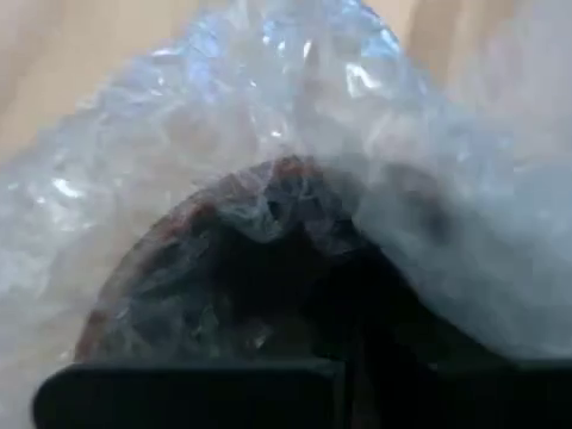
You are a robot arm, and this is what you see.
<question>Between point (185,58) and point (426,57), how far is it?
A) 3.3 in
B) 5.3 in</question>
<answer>B)</answer>
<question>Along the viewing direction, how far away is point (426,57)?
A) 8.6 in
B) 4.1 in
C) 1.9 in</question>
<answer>A)</answer>
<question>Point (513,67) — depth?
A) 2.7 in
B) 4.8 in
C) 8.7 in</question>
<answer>C)</answer>
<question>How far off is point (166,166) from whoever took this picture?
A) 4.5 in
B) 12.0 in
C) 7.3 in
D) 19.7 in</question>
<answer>C)</answer>
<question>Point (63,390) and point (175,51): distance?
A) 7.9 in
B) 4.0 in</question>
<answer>A)</answer>
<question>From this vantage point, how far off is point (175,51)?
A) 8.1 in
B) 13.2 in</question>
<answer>A)</answer>
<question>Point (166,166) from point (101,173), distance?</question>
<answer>1.1 in.</answer>
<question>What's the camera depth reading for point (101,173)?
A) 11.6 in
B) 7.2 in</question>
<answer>B)</answer>
